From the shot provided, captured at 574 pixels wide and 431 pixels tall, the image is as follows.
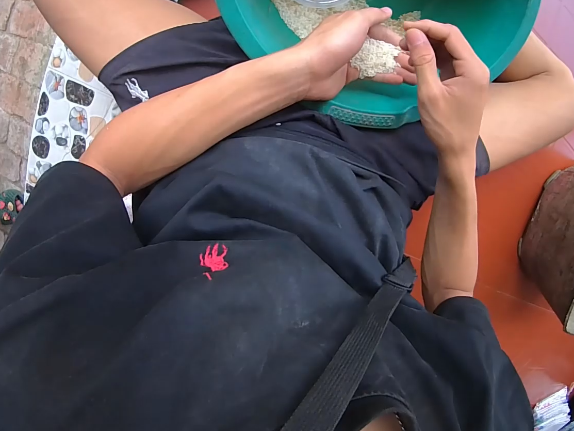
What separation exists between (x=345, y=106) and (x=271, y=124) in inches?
3.21

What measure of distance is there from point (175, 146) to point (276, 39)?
6.52 inches

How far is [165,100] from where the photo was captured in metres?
0.261

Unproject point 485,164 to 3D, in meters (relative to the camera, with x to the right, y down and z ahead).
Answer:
(0.267, -0.063, 0.362)

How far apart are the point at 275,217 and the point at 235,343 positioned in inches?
5.17

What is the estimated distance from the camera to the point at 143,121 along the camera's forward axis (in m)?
0.263

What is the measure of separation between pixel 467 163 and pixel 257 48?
0.745 feet

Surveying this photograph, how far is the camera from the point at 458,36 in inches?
8.05

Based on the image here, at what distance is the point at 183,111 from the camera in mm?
261

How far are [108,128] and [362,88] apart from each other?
10.58 inches

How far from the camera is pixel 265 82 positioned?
0.253 m

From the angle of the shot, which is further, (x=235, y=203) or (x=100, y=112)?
(x=100, y=112)

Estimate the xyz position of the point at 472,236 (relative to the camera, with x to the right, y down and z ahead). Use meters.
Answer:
(0.216, 0.029, 0.327)

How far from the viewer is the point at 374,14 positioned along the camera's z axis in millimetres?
249

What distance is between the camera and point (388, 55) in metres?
0.296

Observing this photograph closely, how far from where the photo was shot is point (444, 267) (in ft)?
1.160

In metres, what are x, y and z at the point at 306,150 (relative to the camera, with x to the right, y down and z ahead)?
(0.018, -0.058, 0.282)

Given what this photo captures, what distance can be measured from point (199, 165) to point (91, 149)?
0.117m

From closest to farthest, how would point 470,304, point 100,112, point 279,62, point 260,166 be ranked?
point 279,62
point 260,166
point 470,304
point 100,112

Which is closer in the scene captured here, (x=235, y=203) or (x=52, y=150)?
(x=235, y=203)

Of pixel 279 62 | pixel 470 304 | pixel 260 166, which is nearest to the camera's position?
pixel 279 62

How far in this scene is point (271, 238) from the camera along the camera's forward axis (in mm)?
265
